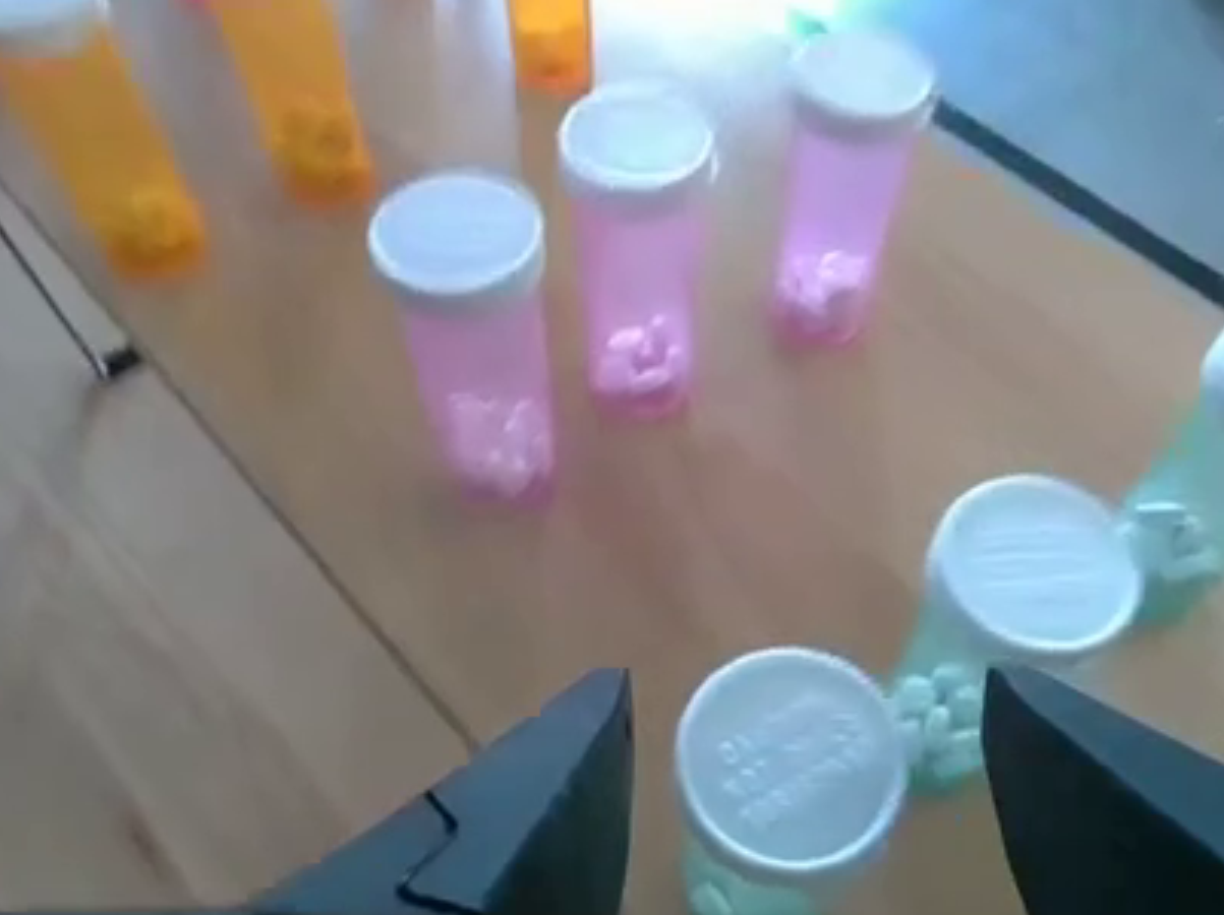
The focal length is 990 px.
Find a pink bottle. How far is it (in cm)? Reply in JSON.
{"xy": [456, 227], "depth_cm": 15.2}
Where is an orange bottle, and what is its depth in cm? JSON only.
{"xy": [300, 141], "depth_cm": 22.7}
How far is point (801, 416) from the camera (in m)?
0.22
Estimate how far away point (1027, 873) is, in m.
0.10
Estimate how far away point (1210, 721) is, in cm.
18.5
